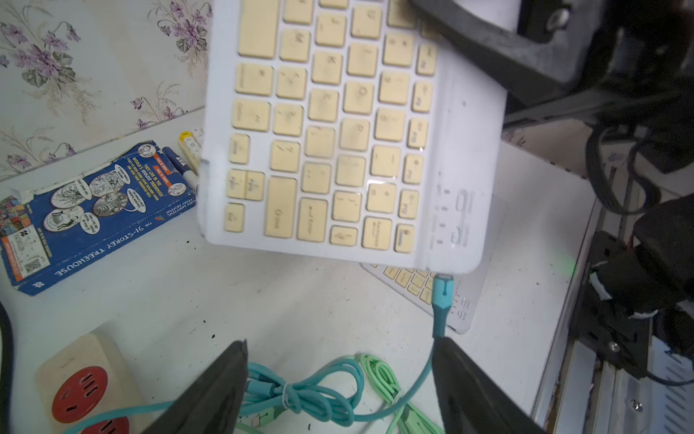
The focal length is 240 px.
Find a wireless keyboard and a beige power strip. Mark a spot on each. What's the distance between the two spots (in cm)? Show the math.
Wireless keyboard: pixel (352, 124), depth ≈ 12.1 cm
Beige power strip: pixel (85, 382), depth ≈ 20.7 cm
Gap across the image ≈ 28.6 cm
Depth gap = 20.7 - 12.1 = 8.6 cm
Straight-line distance = √(gap across the image² + depth gap²) = √(28.6² + 8.6²) = 29.9 cm
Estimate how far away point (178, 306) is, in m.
0.28
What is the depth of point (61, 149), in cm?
43.7
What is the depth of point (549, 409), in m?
0.24
